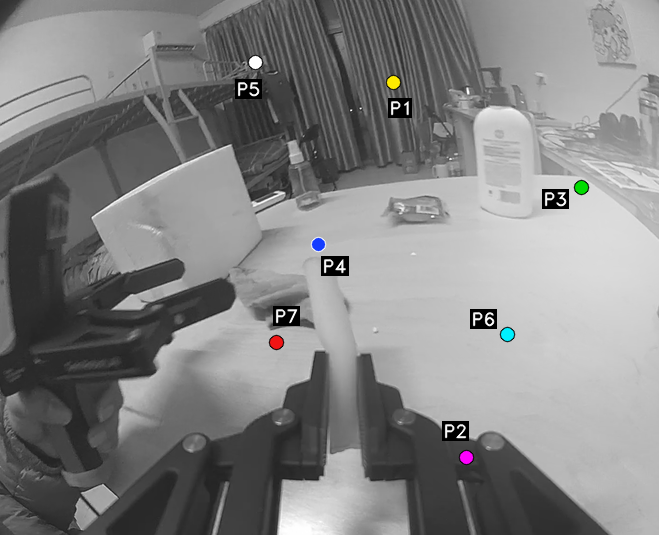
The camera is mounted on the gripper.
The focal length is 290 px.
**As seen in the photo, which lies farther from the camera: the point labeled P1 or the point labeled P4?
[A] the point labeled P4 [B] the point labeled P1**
[B]

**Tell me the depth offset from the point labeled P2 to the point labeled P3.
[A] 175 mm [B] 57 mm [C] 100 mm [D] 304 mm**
[D]

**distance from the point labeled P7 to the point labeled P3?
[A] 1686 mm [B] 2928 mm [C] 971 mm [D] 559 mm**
[D]

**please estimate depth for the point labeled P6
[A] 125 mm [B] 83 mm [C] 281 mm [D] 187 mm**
[D]

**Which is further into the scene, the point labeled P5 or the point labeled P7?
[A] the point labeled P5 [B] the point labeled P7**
[A]

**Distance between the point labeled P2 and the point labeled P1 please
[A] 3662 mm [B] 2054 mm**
[A]

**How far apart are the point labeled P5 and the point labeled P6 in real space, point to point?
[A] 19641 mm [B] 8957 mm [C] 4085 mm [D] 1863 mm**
[C]

